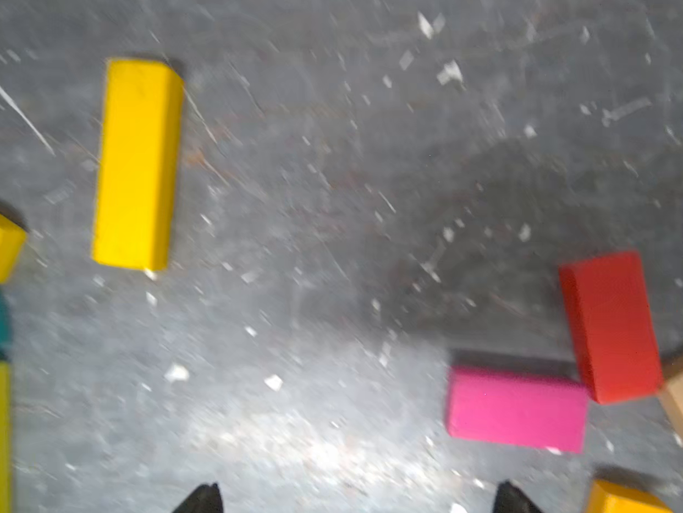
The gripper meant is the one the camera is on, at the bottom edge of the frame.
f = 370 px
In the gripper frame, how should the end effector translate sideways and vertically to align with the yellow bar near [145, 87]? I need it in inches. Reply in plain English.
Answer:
It's 4.2 inches left and 3.5 inches up in the gripper's frame.
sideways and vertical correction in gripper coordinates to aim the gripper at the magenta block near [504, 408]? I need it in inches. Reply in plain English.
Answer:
Go 2.4 inches right and 1.3 inches down.
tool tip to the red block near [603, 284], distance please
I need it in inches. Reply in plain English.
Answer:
Around 5.4 inches, I'd say.
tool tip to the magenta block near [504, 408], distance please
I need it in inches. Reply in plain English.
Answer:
Around 3.8 inches, I'd say.
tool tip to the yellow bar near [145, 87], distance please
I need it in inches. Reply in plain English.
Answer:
Around 7.5 inches, I'd say.
